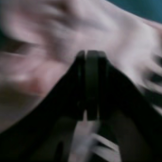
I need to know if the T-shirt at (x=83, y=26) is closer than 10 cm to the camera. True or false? false
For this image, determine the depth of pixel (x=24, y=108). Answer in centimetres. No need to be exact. 20 cm
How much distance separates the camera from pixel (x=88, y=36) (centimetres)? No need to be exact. 19 cm
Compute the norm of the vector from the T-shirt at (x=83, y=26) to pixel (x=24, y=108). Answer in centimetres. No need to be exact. 12 cm
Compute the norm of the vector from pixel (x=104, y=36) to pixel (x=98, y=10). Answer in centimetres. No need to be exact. 3 cm
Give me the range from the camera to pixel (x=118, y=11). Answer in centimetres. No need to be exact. 19 cm
